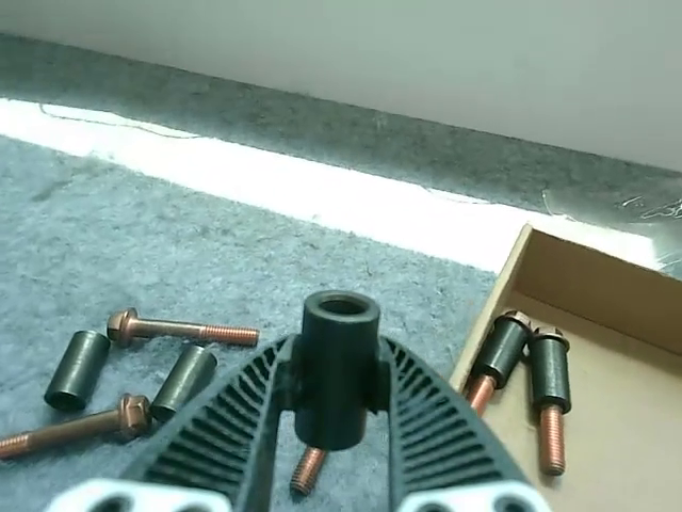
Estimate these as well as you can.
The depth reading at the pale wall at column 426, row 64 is 42.8 centimeters.
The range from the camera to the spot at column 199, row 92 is 46.7 centimeters.
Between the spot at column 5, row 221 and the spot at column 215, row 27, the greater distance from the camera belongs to the spot at column 215, row 27.
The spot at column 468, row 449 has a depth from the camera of 8.5 centimeters.
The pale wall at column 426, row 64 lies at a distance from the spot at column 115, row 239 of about 29.5 centimeters.
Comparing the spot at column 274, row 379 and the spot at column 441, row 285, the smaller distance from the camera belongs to the spot at column 274, row 379.
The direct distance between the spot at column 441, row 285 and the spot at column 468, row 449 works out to 21.9 centimeters.
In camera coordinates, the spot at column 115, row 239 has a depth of 30.8 centimeters.
